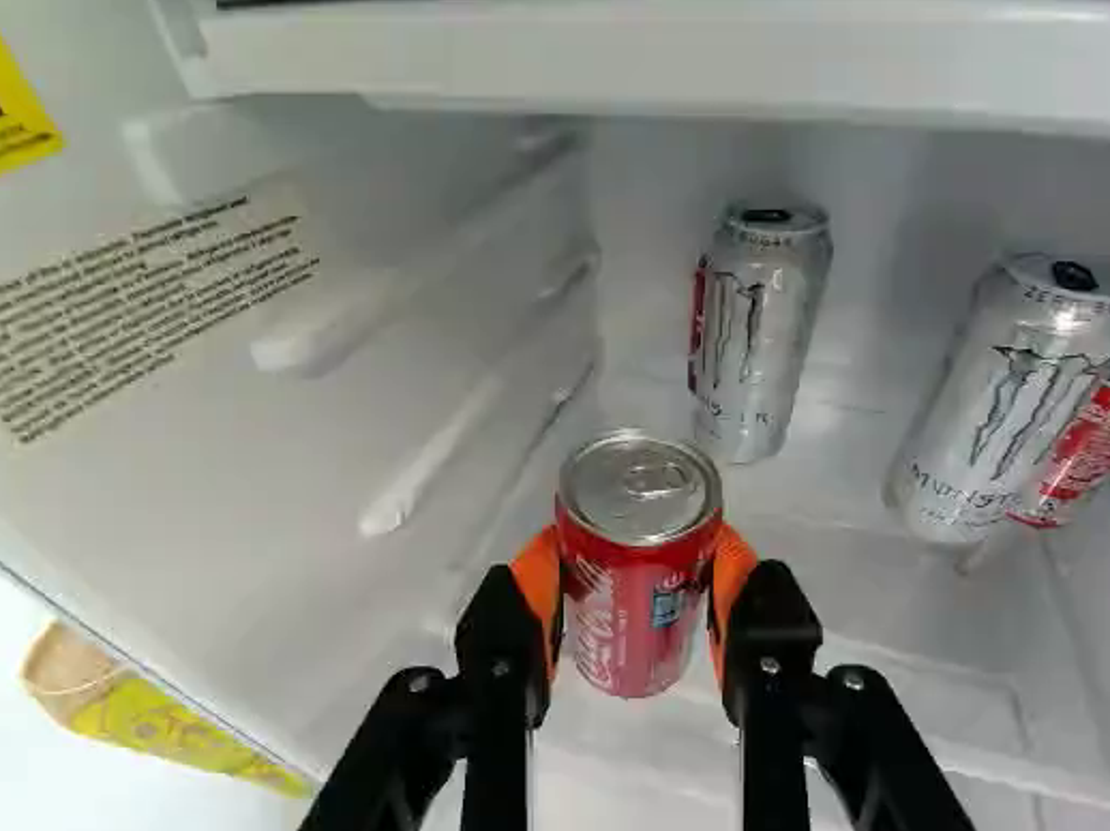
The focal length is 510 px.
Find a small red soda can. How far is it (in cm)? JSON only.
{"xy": [637, 570], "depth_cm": 14.8}
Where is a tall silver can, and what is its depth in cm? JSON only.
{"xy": [759, 339], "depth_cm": 27.7}
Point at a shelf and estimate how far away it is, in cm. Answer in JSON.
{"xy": [933, 707], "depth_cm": 37.9}
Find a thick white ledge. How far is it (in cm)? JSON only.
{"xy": [783, 58], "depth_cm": 9.0}
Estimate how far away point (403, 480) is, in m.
0.232
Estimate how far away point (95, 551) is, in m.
0.123
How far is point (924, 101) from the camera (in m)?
0.090
